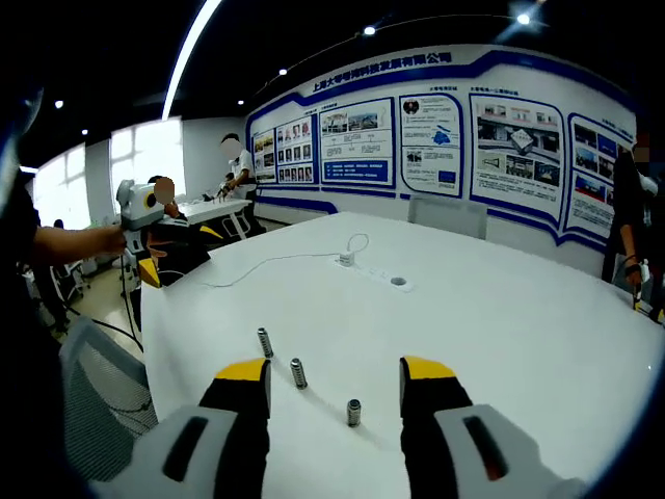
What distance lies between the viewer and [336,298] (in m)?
0.491

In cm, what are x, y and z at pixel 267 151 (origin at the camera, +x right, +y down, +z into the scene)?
(-134.1, -206.3, 376.7)

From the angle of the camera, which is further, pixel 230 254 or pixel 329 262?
pixel 230 254

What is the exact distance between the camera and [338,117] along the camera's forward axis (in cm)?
245.0

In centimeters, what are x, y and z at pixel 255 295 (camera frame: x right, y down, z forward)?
(-20.1, 9.5, 51.0)

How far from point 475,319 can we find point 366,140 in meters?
2.456

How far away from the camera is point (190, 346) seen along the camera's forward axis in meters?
0.332

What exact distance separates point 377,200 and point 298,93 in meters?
2.231

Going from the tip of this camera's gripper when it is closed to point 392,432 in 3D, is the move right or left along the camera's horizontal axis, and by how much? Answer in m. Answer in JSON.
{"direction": "right", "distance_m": 0.065}

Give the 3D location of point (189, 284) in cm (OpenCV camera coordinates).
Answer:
(-45.0, 8.3, 56.1)

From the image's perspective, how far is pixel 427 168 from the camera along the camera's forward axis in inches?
77.00

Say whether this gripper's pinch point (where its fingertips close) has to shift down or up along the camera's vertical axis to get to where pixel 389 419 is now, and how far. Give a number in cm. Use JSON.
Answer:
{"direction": "down", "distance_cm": 14.6}

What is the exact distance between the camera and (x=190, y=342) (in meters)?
0.343

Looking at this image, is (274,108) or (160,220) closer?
(160,220)

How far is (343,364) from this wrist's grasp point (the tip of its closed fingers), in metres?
0.219

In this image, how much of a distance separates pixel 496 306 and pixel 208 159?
16.795 feet

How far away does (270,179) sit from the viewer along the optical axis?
397.0 cm

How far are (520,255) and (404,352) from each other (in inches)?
29.79

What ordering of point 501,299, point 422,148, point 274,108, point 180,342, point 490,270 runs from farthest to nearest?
point 274,108
point 422,148
point 490,270
point 501,299
point 180,342

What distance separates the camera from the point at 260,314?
441 millimetres

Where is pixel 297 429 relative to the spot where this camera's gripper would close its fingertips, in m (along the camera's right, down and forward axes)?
(-0.053, 0.155, 0.084)

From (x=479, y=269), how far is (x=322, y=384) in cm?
58.2

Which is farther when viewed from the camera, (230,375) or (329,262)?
(329,262)

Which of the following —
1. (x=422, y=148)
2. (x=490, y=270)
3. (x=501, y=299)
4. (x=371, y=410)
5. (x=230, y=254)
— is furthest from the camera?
(x=422, y=148)

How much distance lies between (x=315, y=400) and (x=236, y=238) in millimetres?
2521

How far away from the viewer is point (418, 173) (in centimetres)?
204.3

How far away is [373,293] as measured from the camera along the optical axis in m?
0.506
